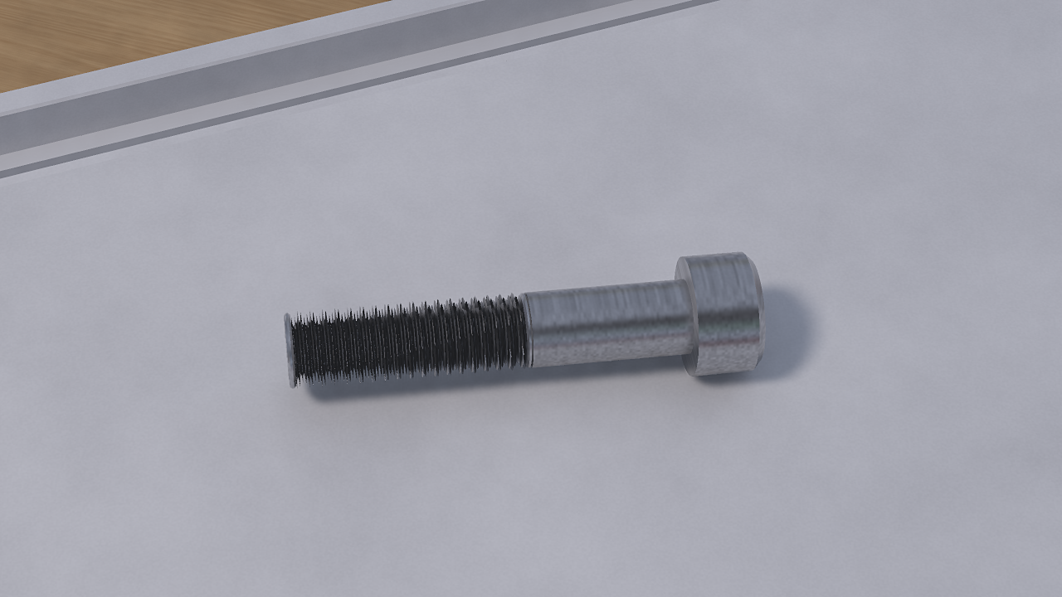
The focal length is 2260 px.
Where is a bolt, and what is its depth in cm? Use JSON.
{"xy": [551, 327], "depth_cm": 56.6}
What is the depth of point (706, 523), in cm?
55.6
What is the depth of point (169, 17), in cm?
278.3
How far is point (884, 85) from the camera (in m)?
0.664
